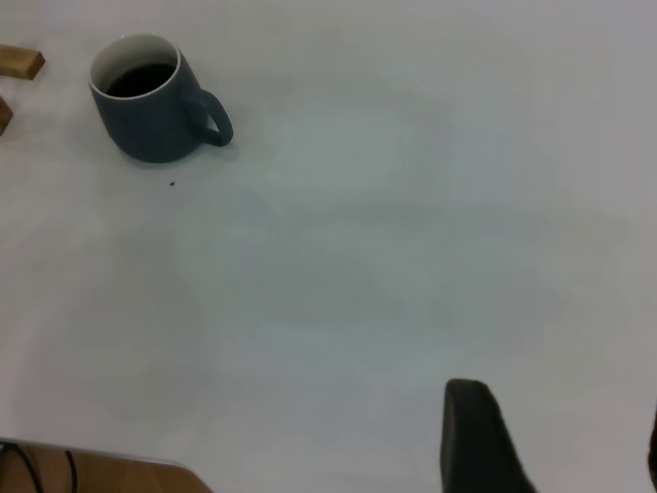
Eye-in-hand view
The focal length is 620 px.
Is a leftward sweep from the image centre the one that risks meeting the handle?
Yes.
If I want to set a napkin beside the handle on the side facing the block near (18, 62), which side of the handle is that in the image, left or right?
Left.
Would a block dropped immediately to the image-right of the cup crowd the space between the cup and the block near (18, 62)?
No.
